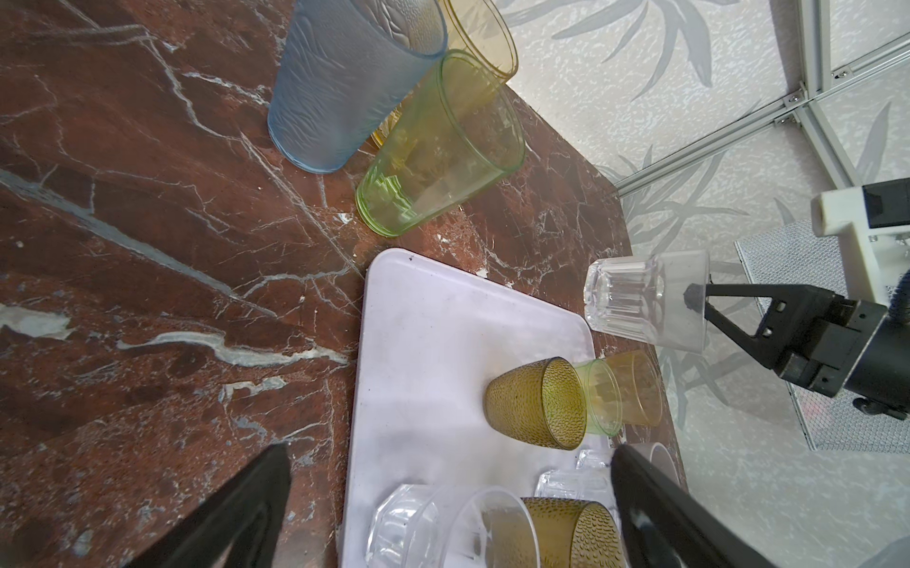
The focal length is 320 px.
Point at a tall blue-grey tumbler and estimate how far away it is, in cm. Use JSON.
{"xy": [361, 48], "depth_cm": 17.2}
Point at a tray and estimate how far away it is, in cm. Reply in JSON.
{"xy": [450, 328], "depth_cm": 32.4}
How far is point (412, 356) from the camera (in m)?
0.285
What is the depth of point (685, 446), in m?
0.697
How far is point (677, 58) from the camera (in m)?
0.593
